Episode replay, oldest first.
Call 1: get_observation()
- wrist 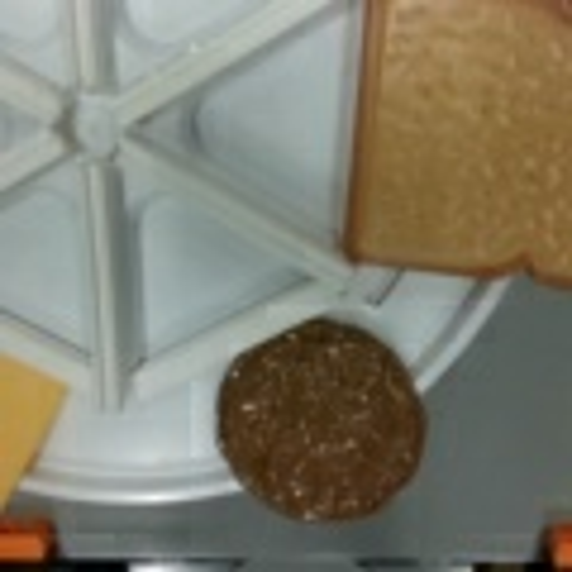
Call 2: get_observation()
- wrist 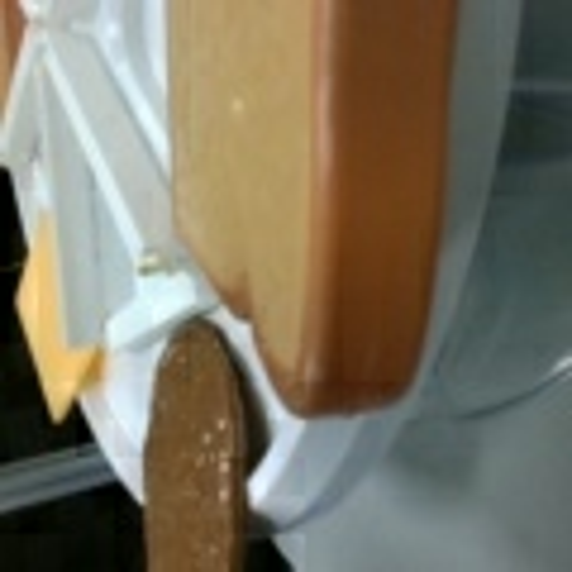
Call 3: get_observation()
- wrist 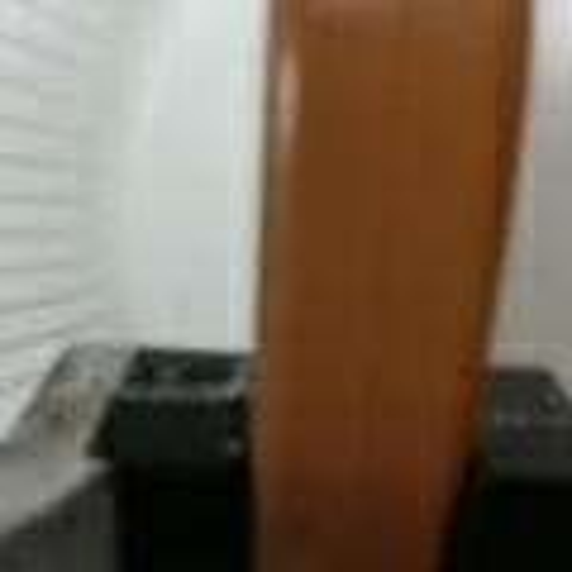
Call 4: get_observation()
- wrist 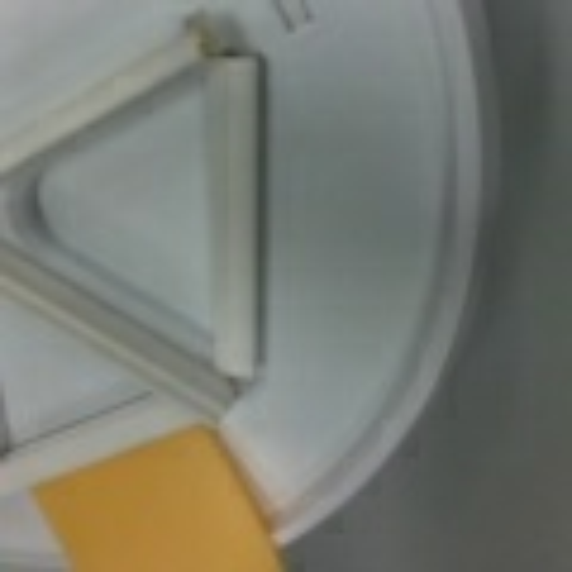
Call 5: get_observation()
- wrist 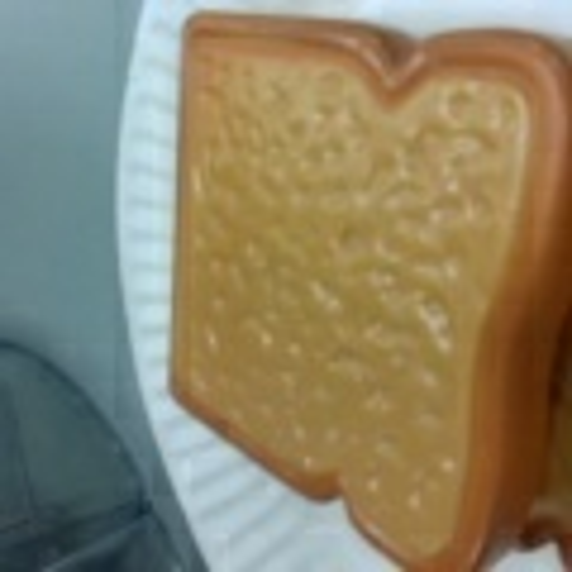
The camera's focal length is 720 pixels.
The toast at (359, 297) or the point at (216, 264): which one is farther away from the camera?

The point at (216, 264) is further.

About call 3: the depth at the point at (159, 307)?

Depth: 16.8 centimetres.

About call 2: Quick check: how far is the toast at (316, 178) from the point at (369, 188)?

My estimate is 0.5 centimetres.

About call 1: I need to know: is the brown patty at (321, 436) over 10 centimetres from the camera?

yep

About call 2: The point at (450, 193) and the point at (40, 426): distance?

They're about 66.8 centimetres apart.

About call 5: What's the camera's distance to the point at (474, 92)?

Roughly 9.6 centimetres from the viewpoint.

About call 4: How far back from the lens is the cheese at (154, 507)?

Depth: 21.3 centimetres.

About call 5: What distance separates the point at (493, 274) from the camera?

I'd estimate 9.8 centimetres.

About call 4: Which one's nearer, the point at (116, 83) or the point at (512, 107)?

The point at (116, 83) is closest.

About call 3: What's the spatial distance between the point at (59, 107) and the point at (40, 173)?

1.6 centimetres or so.

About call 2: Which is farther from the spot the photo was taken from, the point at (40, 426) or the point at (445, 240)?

My answer is the point at (40, 426).

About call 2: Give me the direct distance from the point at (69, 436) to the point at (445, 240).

I'd say 67.4 centimetres.

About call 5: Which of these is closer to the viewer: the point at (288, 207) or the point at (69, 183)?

The closer one is the point at (288, 207).

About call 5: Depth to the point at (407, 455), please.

Its depth is about 11.3 centimetres.

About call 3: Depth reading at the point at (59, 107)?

It's roughly 16.4 centimetres from the lens.

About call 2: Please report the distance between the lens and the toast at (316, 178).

About 6.6 centimetres.

